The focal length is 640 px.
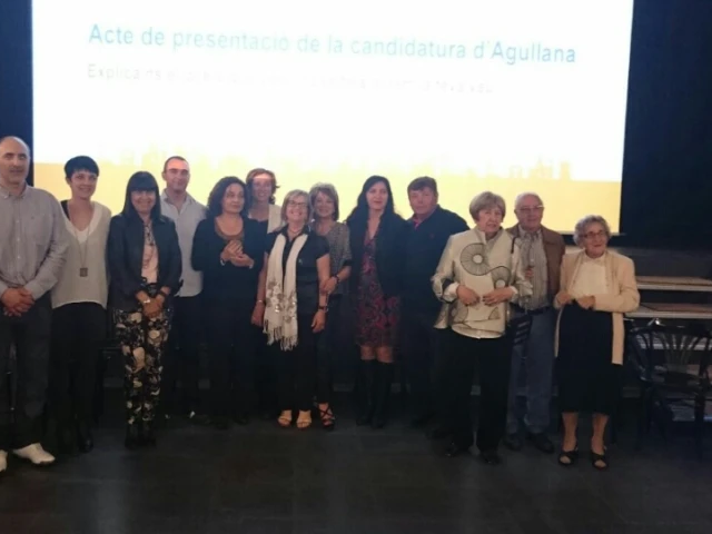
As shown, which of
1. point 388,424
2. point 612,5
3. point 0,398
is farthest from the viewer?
point 612,5

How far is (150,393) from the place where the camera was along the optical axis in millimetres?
3501

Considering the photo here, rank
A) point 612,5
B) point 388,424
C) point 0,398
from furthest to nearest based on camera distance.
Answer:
point 612,5 > point 388,424 > point 0,398

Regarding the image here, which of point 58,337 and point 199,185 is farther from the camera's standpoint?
point 199,185

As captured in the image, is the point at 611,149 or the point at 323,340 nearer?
the point at 323,340

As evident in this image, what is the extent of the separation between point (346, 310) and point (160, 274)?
174 cm

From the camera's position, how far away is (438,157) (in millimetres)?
4919

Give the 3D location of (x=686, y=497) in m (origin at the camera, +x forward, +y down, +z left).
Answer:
(3.28, 1.14, -1.62)

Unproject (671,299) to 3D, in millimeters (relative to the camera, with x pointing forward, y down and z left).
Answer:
(5167, 255, -2441)

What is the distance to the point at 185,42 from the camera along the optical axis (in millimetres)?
4608

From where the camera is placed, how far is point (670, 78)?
207 inches

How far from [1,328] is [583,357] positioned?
9.88 ft

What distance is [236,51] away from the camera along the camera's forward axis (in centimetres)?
468

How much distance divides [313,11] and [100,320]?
279 cm

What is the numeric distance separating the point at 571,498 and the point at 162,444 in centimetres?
217

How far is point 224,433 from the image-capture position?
380cm

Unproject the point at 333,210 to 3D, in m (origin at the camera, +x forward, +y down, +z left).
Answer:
(3.92, -0.34, 0.14)

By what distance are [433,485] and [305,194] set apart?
1745 millimetres

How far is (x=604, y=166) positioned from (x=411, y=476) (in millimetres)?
3073

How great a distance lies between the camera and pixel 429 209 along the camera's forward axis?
152 inches

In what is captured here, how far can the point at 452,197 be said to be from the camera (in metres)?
4.96

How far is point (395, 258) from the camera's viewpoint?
3824mm

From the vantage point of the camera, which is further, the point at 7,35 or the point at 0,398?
the point at 7,35
